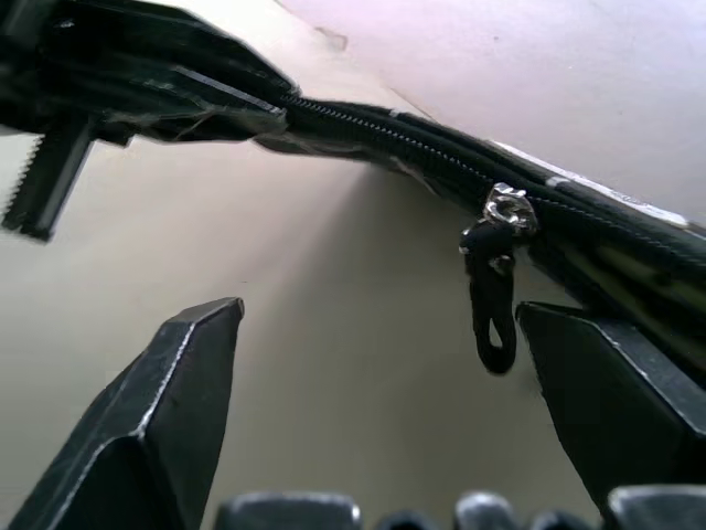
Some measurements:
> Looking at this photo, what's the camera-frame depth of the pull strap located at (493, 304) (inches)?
About 3.8 in from the camera.
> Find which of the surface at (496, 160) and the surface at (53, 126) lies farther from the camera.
Looks like the surface at (53, 126).
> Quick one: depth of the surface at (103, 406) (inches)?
Estimated at 2.4 in.
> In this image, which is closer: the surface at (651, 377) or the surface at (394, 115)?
That would be the surface at (651, 377).
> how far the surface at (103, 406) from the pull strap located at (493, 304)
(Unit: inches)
Somewhere around 3.0 in.
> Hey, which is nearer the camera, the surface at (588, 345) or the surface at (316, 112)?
The surface at (588, 345) is the nearer one.
